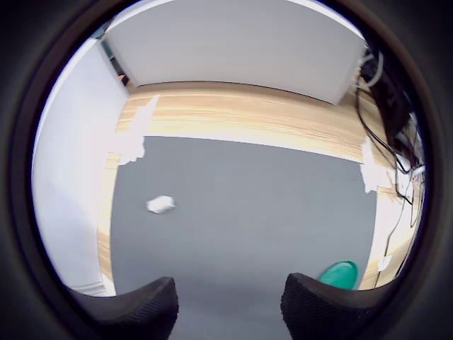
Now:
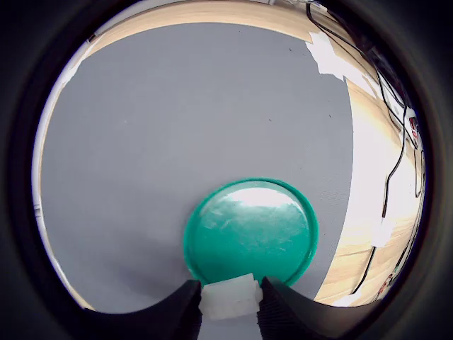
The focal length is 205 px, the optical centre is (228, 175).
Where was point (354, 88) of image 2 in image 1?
[380, 191]
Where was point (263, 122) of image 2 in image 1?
[342, 236]
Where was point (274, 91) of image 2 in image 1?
[347, 218]
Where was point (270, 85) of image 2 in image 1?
[345, 214]
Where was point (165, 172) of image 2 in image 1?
[302, 270]
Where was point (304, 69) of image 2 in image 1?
[359, 194]
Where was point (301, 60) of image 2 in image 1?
[358, 187]
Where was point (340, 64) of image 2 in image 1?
[376, 174]
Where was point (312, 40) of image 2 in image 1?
[363, 159]
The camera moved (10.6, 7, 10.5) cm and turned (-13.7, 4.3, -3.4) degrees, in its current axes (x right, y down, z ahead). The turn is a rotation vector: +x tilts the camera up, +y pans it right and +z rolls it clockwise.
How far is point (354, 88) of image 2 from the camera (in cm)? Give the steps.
Same point in image 1: (380, 191)
Lens distortion: too large to triangulate
Depth by eye ~ 12.8 cm
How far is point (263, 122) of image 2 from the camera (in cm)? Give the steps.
Same point in image 1: (342, 236)
Lens distortion: too large to triangulate
Depth by eye ~ 12.3 cm
